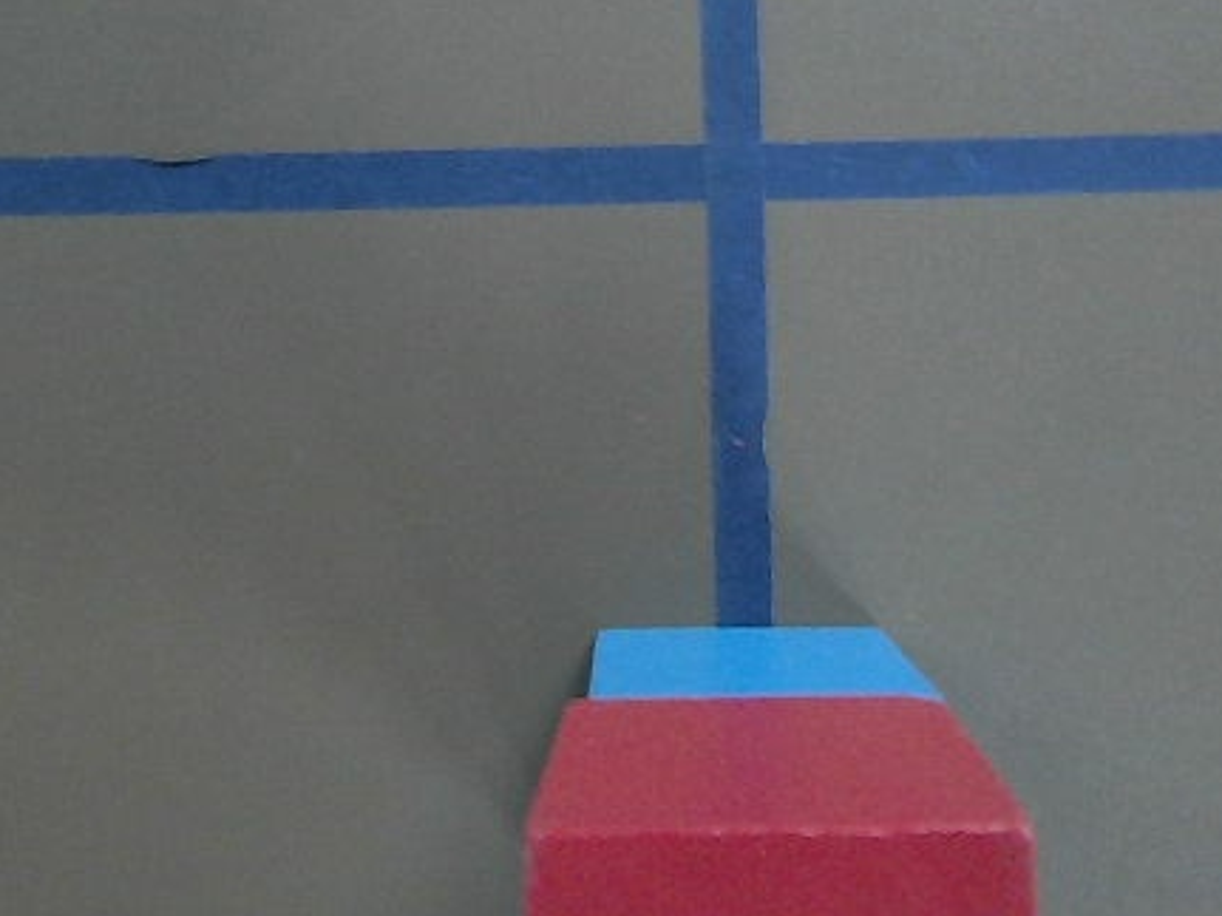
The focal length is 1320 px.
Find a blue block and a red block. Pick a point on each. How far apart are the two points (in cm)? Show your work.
Blue block: at (622, 662), depth: about 20.7 cm
Red block: at (735, 852), depth: about 13.0 cm
Offset in the image plane: about 1.4 cm
Depth offset = 20.7 - 13.0 = 7.7 cm
Distance = sqrt(offset in the image plane^2 + depth offset^2) = sqrt(1.4^2 + 7.7^2) = 7.8 cm
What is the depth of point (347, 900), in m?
0.23
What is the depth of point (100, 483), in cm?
22.7
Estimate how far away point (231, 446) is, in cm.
22.8
